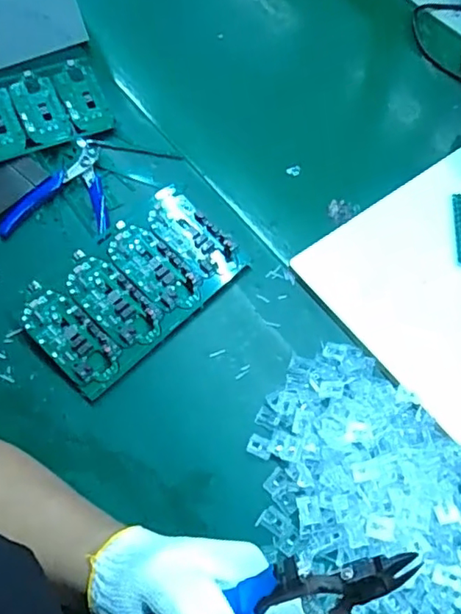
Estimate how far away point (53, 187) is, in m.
0.541
